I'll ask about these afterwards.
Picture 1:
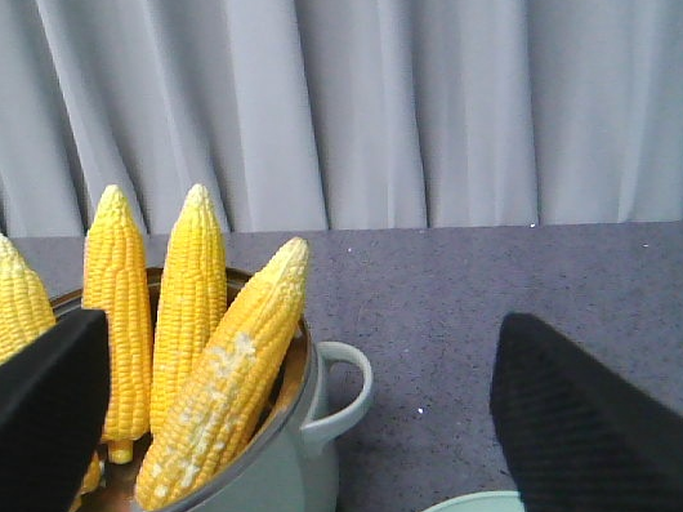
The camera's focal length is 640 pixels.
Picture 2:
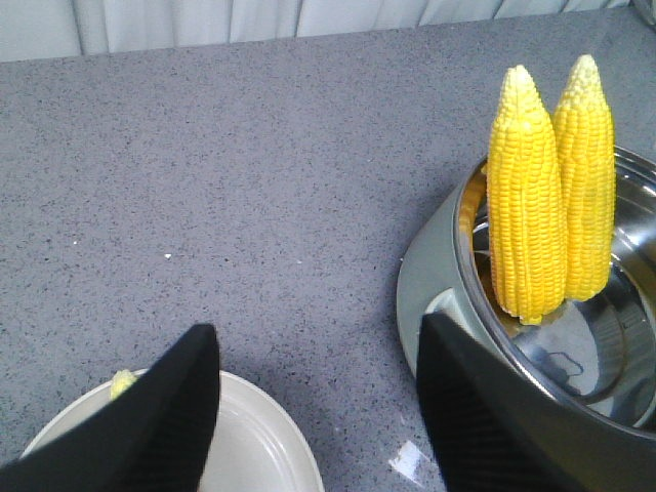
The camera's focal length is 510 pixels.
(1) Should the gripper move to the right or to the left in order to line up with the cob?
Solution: right
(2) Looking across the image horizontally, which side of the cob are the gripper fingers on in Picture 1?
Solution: right
